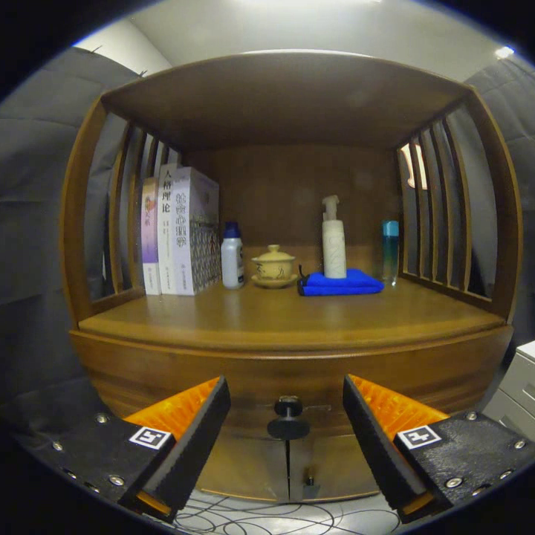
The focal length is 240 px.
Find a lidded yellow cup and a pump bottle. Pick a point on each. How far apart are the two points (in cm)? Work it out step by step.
Lidded yellow cup: pixel (273, 267), depth ≈ 43.3 cm
Pump bottle: pixel (333, 237), depth ≈ 46.0 cm
Gap in the image plane ≈ 13.3 cm
Depth gap = 46.0 − 43.3 = 2.7 cm
Total distance = √(gap in the image plane² + depth gap²) = √(13.3² + 2.7²) = 13.6 cm
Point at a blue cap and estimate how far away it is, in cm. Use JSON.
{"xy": [232, 229], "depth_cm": 43.0}
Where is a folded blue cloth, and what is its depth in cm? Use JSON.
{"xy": [339, 281], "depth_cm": 39.2}
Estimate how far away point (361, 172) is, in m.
0.509
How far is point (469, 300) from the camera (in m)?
0.281
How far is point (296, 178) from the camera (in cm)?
51.8
